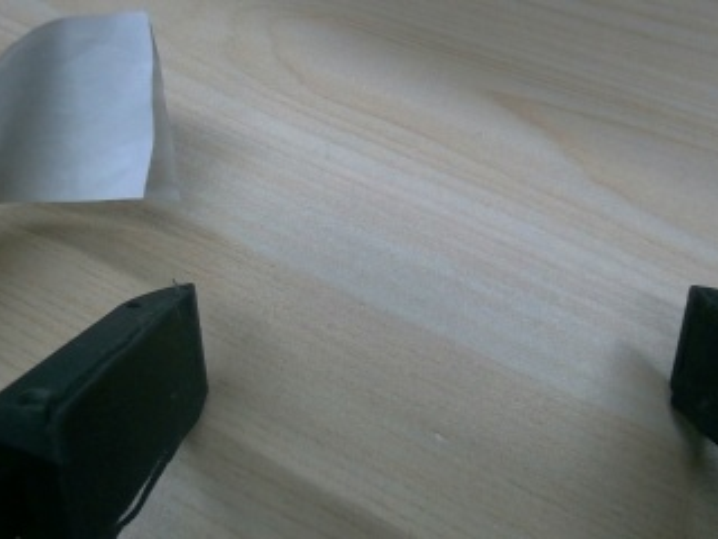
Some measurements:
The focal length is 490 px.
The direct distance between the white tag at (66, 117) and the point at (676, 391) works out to 15.0 cm.
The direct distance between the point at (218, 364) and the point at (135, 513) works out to 3.0 cm.
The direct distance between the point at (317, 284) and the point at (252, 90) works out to 6.3 cm.
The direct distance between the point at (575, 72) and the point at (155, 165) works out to 11.7 cm.
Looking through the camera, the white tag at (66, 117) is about 12.3 cm away.
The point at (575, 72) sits 13.4 cm from the camera.
